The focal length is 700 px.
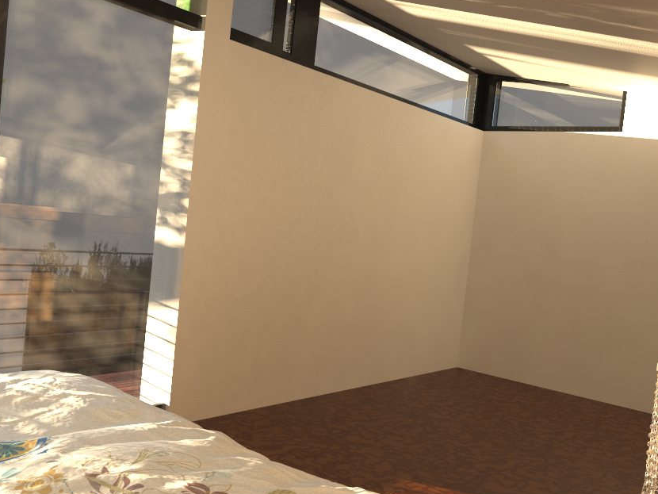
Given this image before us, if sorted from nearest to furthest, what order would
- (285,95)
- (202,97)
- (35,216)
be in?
(35,216)
(202,97)
(285,95)

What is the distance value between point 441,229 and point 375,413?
179 cm

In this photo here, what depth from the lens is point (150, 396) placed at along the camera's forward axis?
11.4 feet

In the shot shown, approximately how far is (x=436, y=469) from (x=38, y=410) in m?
2.08

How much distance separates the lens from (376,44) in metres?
4.68

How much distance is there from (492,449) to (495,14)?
234cm

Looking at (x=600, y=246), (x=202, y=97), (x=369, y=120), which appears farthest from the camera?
(x=600, y=246)

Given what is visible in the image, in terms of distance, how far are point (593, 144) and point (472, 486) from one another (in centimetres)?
307

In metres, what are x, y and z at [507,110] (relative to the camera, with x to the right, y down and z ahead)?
(1.47, -1.12, 5.72)

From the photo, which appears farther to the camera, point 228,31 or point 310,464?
point 228,31

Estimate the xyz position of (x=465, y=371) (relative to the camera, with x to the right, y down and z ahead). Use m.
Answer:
(1.12, 1.02, 5.69)

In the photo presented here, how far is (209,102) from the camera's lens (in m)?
3.53

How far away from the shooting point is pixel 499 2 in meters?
3.53

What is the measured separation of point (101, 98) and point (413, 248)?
8.75 ft

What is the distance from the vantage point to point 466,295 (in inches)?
229

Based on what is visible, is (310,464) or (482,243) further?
(482,243)

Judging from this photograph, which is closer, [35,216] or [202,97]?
[35,216]

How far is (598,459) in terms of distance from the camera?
3.68 metres

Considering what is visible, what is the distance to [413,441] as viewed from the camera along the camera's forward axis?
369 centimetres

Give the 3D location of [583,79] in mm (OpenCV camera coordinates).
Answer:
(1856, -1221, 5069)

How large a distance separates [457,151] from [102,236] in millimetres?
3122

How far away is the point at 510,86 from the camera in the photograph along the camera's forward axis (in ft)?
18.7

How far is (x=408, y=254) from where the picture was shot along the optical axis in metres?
5.08
